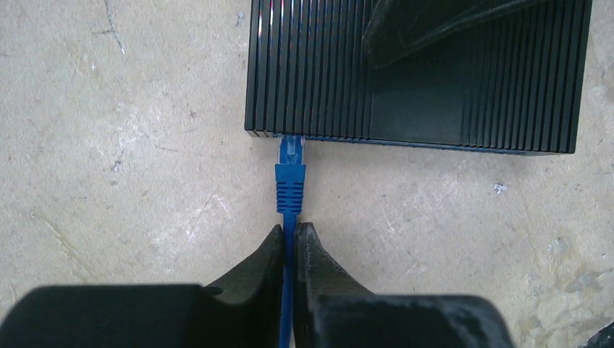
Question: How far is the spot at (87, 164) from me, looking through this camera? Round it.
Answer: 14cm.

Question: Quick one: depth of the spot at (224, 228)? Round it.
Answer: 15cm.

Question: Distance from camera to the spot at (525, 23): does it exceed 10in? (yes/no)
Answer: No.

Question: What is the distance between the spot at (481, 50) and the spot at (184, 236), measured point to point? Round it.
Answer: 15cm.

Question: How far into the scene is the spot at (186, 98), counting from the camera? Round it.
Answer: 15cm.

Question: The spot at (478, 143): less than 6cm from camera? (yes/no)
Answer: No.

